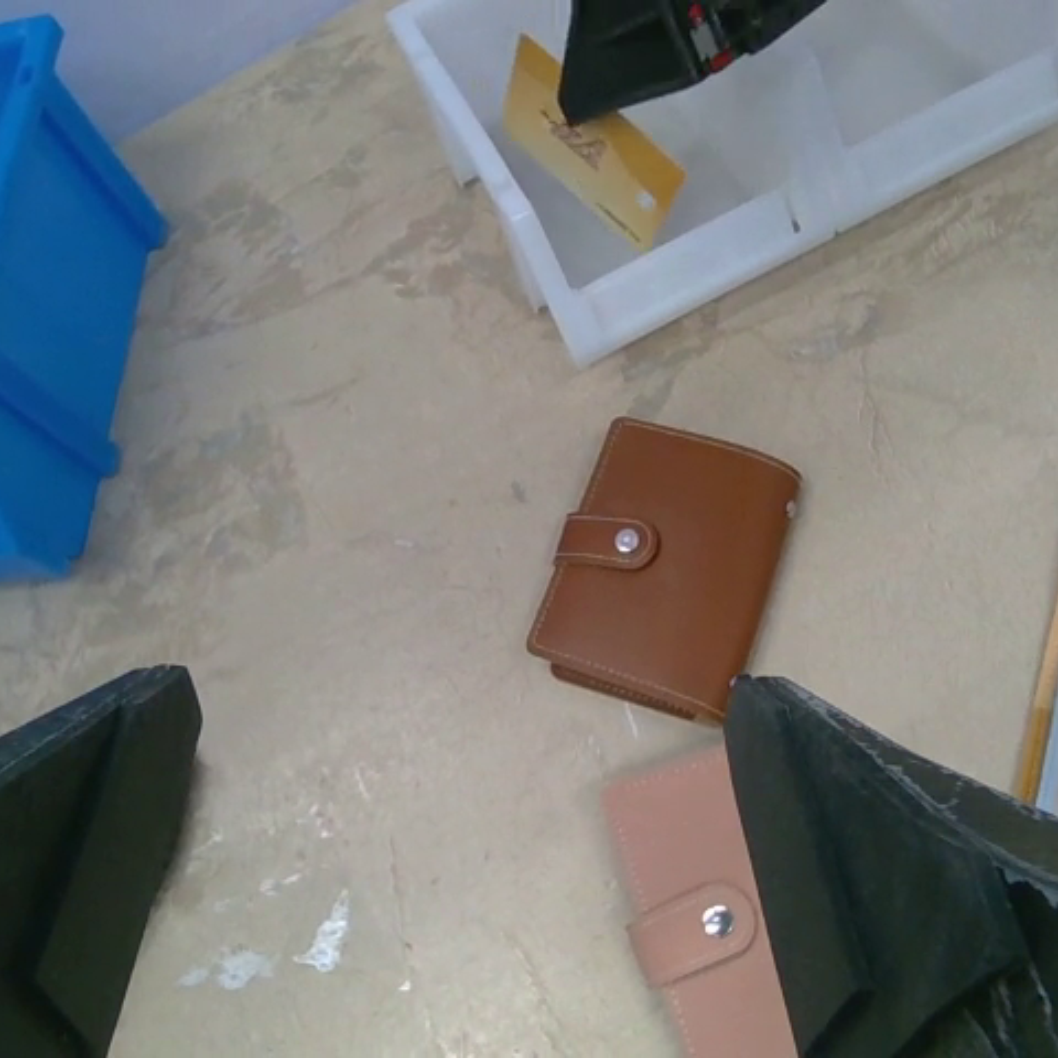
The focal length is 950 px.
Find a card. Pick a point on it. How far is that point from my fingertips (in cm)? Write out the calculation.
Where the fingertips would meet: pixel (458, 691), depth ~ 14.8 cm
Card: pixel (600, 155), depth ~ 39.9 cm
Forward = object depth - fingertip depth = 39.9 - 14.8 = 25.1 cm
Right of the fingertips ~ 4.7 cm
Down from the fingertips ~ -18.3 cm
Total distance = sqrt(forward**2 + right**2 + down**2) = sqrt(25.1**2 + 4.7**2 + (-18.3)**2) = 31.4 cm
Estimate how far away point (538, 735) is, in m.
0.368
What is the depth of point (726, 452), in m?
0.372
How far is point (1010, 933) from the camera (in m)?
0.068
